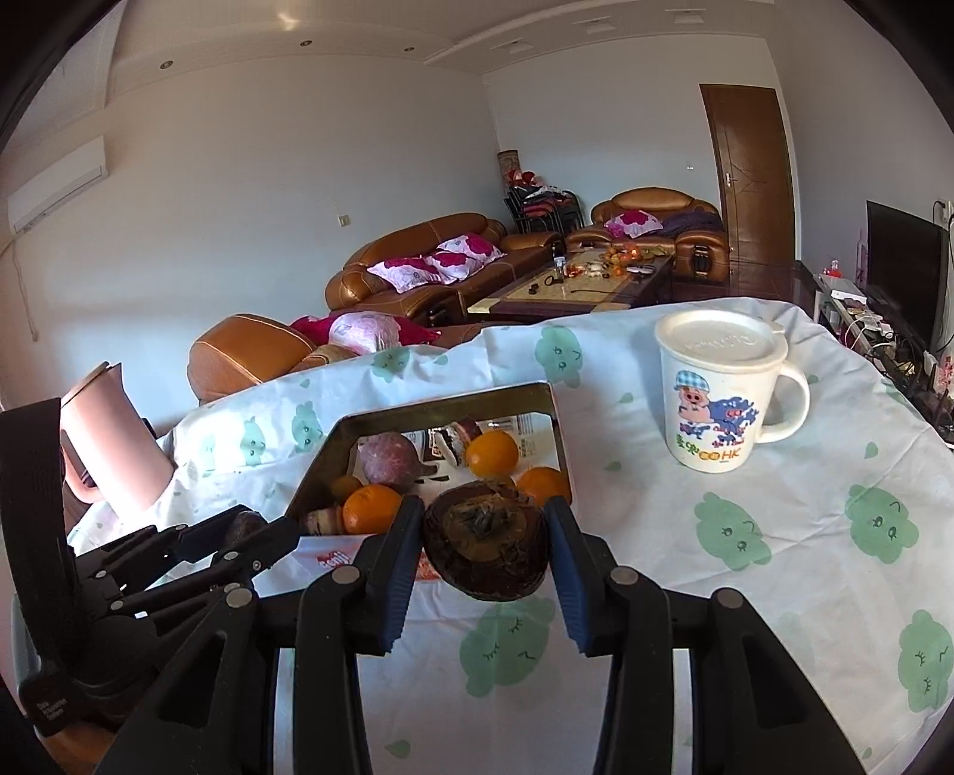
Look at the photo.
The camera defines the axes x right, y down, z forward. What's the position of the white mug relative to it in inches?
(5.7, -1.1, 7.1)
